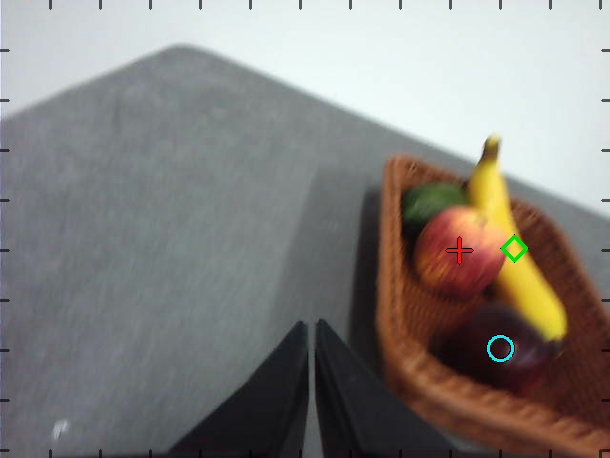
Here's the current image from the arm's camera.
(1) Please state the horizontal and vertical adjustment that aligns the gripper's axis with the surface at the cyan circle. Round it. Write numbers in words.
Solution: eleven centimetres to the right; nine centimetres down
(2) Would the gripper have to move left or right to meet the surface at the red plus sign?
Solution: right
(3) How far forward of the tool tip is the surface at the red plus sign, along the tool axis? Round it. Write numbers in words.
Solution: twenty centimetres
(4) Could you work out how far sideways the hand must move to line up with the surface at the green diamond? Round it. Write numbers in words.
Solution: eighteen centimetres to the right
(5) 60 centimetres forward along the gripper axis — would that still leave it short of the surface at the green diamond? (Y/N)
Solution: N
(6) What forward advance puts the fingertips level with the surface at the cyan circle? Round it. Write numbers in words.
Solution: eleven centimetres
